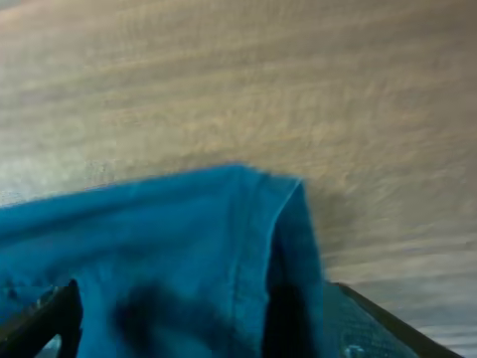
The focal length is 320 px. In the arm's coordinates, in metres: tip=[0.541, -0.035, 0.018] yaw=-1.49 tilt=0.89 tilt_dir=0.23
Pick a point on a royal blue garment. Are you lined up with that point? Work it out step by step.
Royal blue garment: pixel (182, 244)
Spot straight below the gripper: (221, 303)
Error right in the picture ≈ -0.015 m
Error up in the picture ≈ 0.023 m
Picture right, in the arm's axes = (cos(yaw), sin(yaw)) = (cos(-1.49), sin(-1.49)) = (0.081, -0.997)
Picture up, in the arm's axes = (-sin(yaw), cos(yaw)) = (0.997, 0.081)
Move = error right * picture right + error up * picture up = -0.015 * (0.081, -0.997) + 0.023 * (0.997, 0.081) = (0.022, 0.017) m
Target = tip + move = (0.541, -0.035) + (0.022, 0.017) = (0.563, -0.018) m
Distance to move = sqrt(0.022^2 + 0.017^2) = 0.028 m
Lined up (within 0.02 m)? 0.028 >= 0.02, so no
